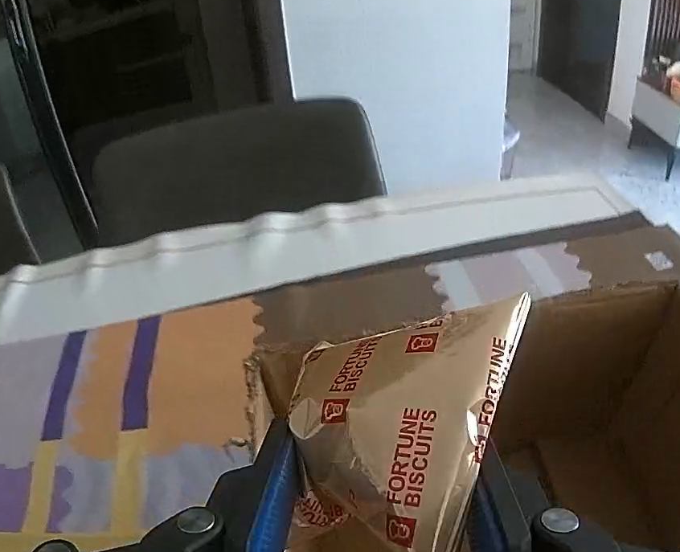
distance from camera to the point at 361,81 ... 122.5 centimeters
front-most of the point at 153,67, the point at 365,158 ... The point at 365,158
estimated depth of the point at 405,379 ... 10.2 centimeters
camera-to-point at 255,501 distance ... 8.2 centimeters
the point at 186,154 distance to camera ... 58.0 centimeters
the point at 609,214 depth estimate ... 53.1 centimeters
